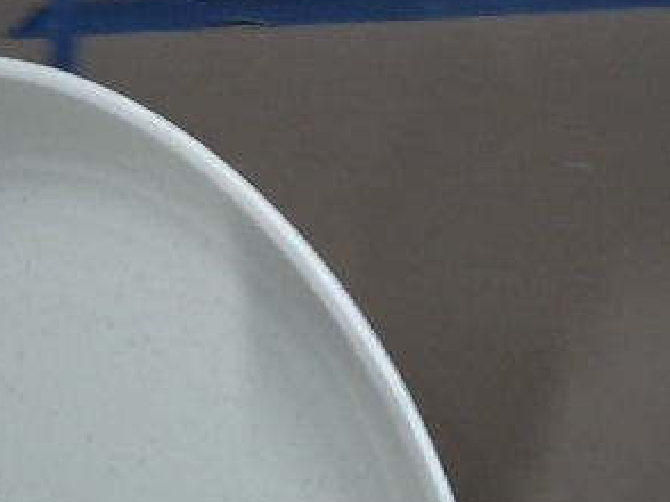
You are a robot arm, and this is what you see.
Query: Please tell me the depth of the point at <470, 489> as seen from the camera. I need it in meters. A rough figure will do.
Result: 0.27 m.
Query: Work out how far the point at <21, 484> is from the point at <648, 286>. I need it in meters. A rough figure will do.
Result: 0.14 m.
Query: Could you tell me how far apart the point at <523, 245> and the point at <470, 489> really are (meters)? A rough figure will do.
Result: 0.06 m.
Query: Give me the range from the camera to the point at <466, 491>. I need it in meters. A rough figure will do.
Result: 0.27 m.
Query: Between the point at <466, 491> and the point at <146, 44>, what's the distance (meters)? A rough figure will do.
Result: 0.15 m.
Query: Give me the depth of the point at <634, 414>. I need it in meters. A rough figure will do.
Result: 0.25 m.
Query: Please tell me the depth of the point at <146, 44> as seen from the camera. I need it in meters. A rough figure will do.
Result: 0.30 m.
